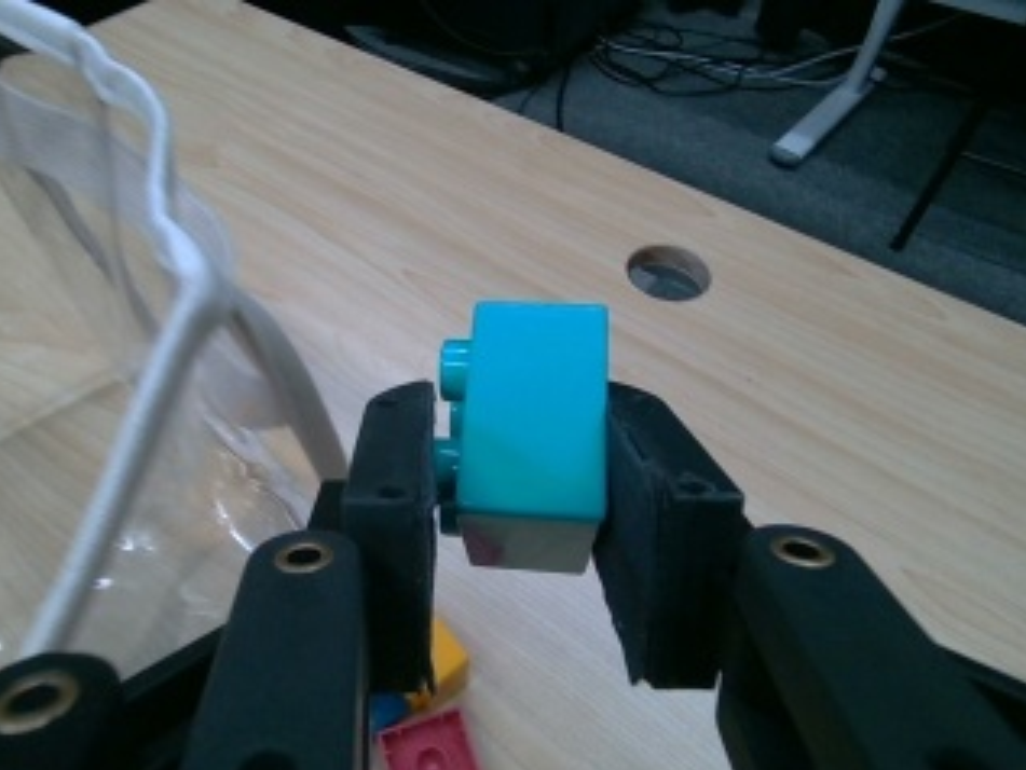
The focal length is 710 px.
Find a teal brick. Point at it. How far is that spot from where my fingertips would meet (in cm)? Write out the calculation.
Where the fingertips would meet: at (504, 429), depth ≈ 11.2 cm
Teal brick: at (532, 435), depth ≈ 9.6 cm
Ahead = object depth - fingertip depth = 9.6 - 11.2 = -1.6 cm
Right of the fingertips ≈ 0.3 cm
Down from the fingertips ≈ 0.0 cm
Distance = √(ahead² + right² + down²) = √((-1.6)² + 0.3² + 0.0²) = 1.6 cm
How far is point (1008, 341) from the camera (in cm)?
38.3
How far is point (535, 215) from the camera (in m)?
0.450
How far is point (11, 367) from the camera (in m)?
0.374
